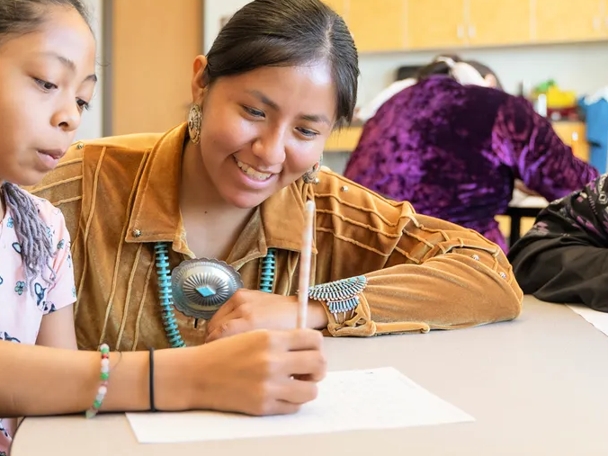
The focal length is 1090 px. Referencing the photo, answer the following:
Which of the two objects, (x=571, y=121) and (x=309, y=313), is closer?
(x=309, y=313)

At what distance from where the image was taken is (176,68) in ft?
26.4

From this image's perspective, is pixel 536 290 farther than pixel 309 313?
Yes

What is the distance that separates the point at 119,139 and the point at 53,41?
41cm

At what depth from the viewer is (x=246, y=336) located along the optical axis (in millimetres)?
957

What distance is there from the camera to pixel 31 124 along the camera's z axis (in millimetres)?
1127

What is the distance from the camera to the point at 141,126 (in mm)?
8278

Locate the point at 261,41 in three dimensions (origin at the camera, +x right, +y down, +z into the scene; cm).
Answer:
(-6, -24, 141)

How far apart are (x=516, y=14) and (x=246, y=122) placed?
5.56 metres

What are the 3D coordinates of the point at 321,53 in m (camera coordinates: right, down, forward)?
(0.02, -0.23, 1.44)

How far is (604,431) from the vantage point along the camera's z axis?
0.94 m

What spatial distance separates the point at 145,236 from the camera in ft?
4.73

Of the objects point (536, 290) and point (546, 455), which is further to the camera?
point (536, 290)

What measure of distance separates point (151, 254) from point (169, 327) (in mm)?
102

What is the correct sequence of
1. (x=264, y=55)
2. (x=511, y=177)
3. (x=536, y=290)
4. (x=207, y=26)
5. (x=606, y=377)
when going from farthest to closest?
1. (x=207, y=26)
2. (x=511, y=177)
3. (x=536, y=290)
4. (x=264, y=55)
5. (x=606, y=377)

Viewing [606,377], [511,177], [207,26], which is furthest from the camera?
[207,26]

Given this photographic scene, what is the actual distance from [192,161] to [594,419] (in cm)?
73

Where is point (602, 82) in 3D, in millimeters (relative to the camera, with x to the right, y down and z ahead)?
(1768, -871, 6781)

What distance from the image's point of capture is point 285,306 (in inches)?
50.7

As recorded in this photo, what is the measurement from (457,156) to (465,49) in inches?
174

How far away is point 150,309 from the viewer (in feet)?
4.83

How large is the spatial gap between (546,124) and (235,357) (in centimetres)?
201

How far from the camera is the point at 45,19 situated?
117 centimetres
